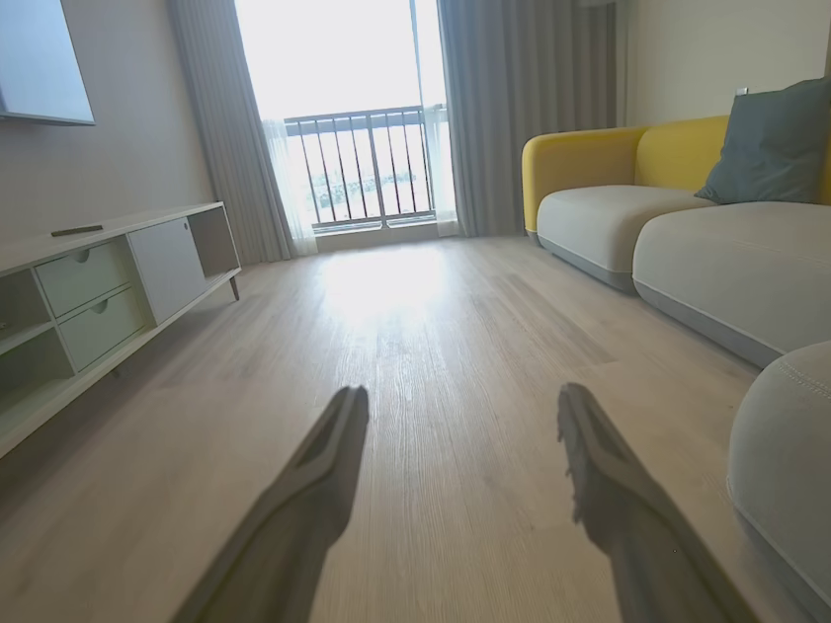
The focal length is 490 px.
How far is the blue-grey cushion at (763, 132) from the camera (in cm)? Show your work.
True size ≈ 35.0 cm
Edge pixels: (728, 125), (826, 146)
Size in the image = √((826 − 728)² + (146 − 125)²) = 100 px
Distance = focal length × true size / size in the image = 490 × 35.0 / 100 = 171.5 cm
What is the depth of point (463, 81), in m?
3.245
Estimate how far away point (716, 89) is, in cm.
245.6
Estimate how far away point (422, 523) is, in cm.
86.9
